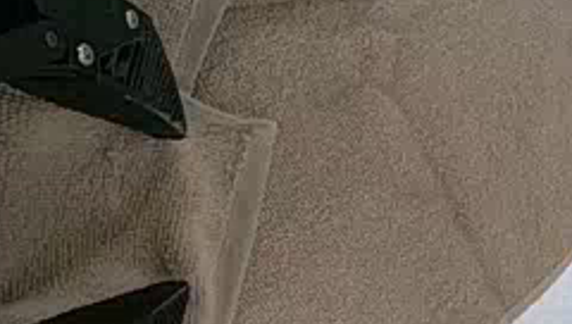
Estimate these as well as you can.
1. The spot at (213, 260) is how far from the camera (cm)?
21.4 cm
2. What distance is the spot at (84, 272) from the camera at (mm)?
199 mm
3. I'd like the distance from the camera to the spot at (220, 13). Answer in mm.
215 mm
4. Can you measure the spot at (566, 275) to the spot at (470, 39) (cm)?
15.8 cm
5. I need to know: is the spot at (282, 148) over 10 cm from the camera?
yes
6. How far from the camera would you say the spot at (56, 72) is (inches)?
6.2 in
